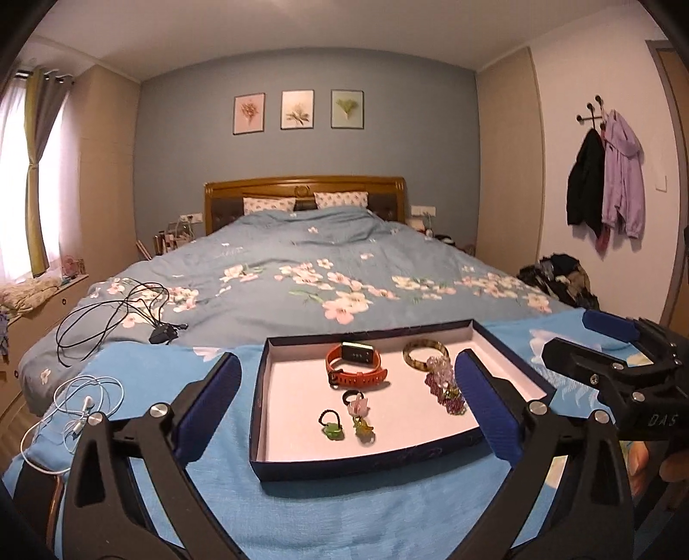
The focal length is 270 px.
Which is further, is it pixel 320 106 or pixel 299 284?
pixel 320 106

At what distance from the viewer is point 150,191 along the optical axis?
6.619 feet

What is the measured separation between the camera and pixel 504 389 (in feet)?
0.24

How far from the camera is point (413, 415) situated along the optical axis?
0.761 feet

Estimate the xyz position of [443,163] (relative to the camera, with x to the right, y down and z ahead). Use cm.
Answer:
(92.9, -110.1, 227.5)

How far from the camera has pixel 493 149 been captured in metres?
2.02

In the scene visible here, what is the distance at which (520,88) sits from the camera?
56.04 inches

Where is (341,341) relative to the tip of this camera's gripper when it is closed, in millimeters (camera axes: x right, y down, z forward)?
(-8, 46, 203)

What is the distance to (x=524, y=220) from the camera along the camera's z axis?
178.4 centimetres

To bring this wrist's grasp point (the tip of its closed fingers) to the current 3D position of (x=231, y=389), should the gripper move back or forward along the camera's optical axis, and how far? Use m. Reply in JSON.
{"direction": "back", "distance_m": 0.035}

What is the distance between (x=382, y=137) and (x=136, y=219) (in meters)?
2.61

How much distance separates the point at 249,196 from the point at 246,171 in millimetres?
266

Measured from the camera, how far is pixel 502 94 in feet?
5.50

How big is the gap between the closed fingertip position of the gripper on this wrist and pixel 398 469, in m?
0.14

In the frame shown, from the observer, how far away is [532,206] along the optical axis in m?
1.67

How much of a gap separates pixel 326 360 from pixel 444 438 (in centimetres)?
16.4

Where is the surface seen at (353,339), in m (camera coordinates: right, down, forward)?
(0.008, 0.079, 0.336)

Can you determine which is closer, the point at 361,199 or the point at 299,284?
the point at 299,284

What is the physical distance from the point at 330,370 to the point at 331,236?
1.41 m

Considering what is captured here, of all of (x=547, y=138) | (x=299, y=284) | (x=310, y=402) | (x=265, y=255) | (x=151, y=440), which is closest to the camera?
(x=151, y=440)

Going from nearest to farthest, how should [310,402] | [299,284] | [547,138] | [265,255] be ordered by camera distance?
[310,402], [299,284], [265,255], [547,138]

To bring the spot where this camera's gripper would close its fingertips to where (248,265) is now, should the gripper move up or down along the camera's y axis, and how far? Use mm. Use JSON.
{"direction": "up", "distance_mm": 78}

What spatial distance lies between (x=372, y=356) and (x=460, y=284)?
667 mm

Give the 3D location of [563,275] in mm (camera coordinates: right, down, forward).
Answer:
(1353, -19, 1254)

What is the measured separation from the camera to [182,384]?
24.9 centimetres

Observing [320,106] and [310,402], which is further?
[320,106]

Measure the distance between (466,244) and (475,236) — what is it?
0.453ft
